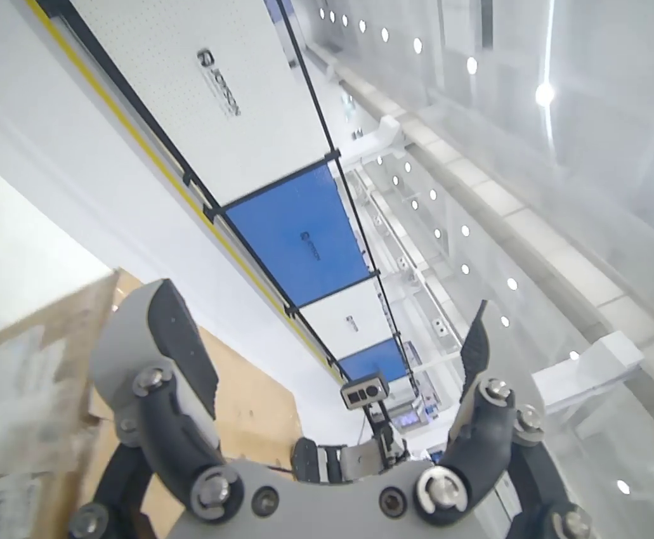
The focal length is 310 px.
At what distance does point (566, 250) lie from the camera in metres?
4.88

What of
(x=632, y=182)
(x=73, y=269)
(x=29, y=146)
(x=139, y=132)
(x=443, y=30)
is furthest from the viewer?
(x=443, y=30)

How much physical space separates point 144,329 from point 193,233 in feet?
7.59

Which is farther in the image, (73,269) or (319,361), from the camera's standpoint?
(319,361)

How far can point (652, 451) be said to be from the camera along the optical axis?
12.397ft

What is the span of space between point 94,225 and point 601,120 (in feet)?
18.71

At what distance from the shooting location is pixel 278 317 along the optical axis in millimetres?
3183

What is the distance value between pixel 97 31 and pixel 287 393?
2326mm

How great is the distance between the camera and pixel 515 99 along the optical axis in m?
5.00

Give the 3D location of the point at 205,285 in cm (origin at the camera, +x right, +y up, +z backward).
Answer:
(-82.9, -11.0, -206.7)

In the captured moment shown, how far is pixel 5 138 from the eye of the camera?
1073 mm

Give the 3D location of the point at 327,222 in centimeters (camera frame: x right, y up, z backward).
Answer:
(0.4, 42.8, -282.3)

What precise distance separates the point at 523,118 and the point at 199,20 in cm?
531.0

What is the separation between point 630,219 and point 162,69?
569.4 centimetres

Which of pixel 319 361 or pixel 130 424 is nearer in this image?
pixel 130 424

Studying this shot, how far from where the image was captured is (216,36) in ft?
5.92

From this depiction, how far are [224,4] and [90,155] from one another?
3.698 ft

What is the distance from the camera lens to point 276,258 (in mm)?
2964

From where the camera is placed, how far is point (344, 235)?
296.4 cm

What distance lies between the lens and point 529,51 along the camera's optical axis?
442.8 centimetres

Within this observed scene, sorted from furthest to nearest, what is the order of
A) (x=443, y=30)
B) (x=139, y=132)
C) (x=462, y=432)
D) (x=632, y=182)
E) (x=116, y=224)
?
1. (x=443, y=30)
2. (x=632, y=182)
3. (x=139, y=132)
4. (x=116, y=224)
5. (x=462, y=432)

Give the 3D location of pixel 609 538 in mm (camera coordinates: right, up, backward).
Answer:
(4612, -4368, -4067)

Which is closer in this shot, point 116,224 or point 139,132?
point 116,224
